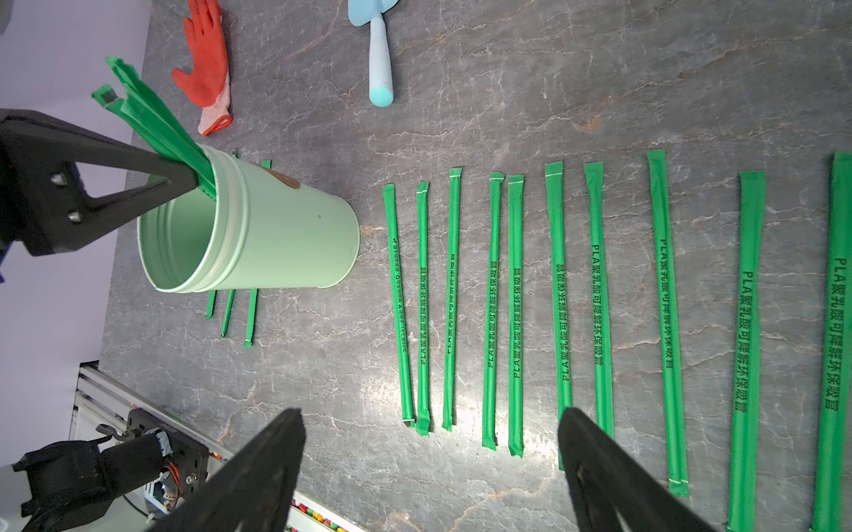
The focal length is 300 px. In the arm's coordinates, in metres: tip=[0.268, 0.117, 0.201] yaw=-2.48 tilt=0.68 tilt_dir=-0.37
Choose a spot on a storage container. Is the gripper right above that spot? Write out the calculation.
Storage container: pixel (285, 231)
Spot straight below the gripper: (509, 342)
Offset right in the picture ≈ -0.168 m
Offset up in the picture ≈ 0.088 m
Picture right, in the arm's axes = (cos(yaw), sin(yaw)) = (cos(-2.48), sin(-2.48)) = (-0.789, -0.614)
Picture up, in the arm's axes = (-sin(yaw), cos(yaw)) = (0.614, -0.789)
Move = offset right × picture right + offset up × picture up = -0.168 × (-0.789, -0.614) + 0.088 × (0.614, -0.789) = (0.187, 0.034) m
Goal = tip + move = (0.268, 0.117) + (0.187, 0.034) = (0.455, 0.151) m
Distance to move = √(0.187² + 0.034²) = 0.190 m
Lined up (within 0.02 m)? 0.190 ≥ 0.02, so no
